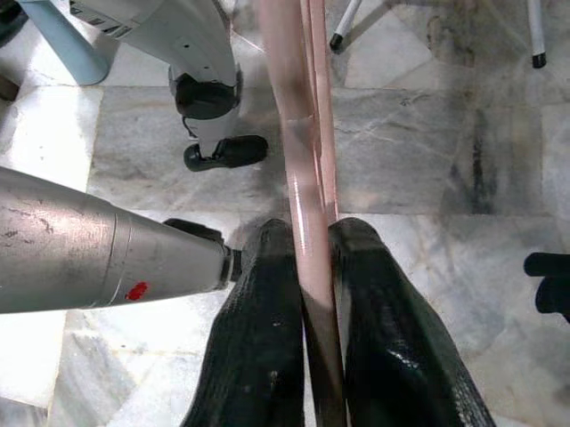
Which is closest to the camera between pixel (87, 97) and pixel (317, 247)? pixel (317, 247)
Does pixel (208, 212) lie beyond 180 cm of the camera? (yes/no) no
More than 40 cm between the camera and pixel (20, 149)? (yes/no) yes
